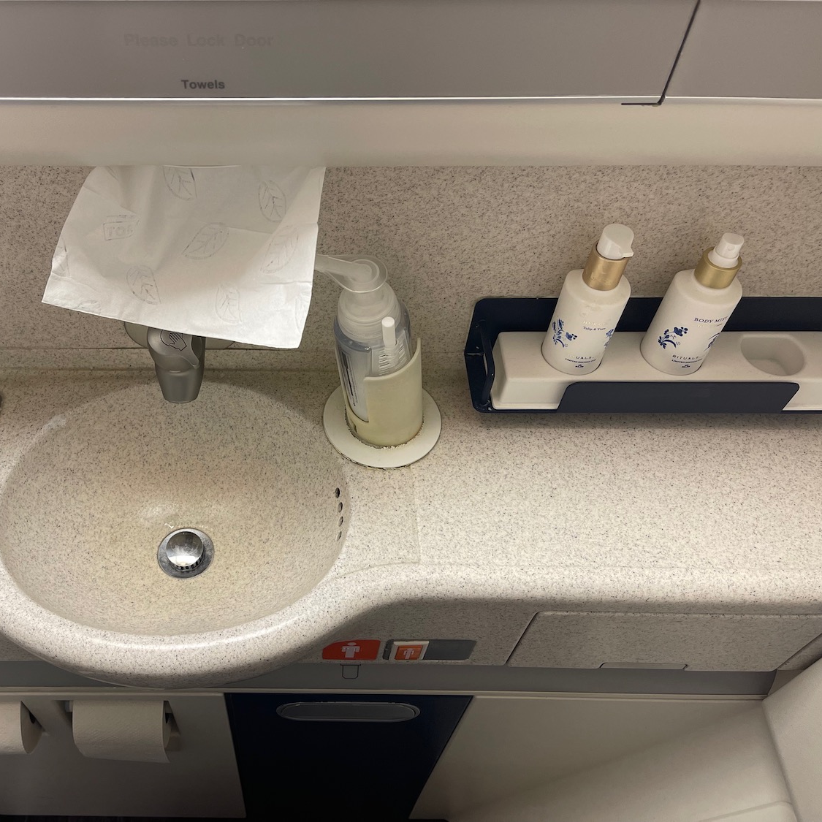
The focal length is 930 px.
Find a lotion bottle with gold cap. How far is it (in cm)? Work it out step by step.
Position in the image: (590, 305)
Edge pixels: (563, 370), (623, 226)
Size in the image = sqrt((623 - 563)^2 + (370 - 226)^2) = 156 px
True size: about 12.0 cm
Depth = focal length * true size / size in the image = 930 * 12.0 / 156 = 71.5 cm
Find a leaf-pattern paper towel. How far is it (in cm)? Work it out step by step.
Position in the image: (193, 249)
Edge pixels: (55, 249), (314, 251)
Size in the image = sqrt((314 - 55)^2 + (251 - 249)^2) = 259 px
True size: about 18.6 cm
Depth = focal length * true size / size in the image = 930 * 18.6 / 259 = 66.8 cm
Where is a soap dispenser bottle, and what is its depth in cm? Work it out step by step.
Position in the image: (375, 351)
Edge pixels: (355, 261), (394, 443)
Size in the image = sqrt((394 - 355)^2 + (443 - 261)^2) = 186 px
True size: about 14.4 cm
Depth = focal length * true size / size in the image = 930 * 14.4 / 186 = 72.0 cm
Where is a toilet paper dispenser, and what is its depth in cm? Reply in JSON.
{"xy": [66, 718], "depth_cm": 97.7}
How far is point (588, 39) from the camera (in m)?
0.555
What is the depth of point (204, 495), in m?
0.872
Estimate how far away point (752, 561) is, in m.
0.714
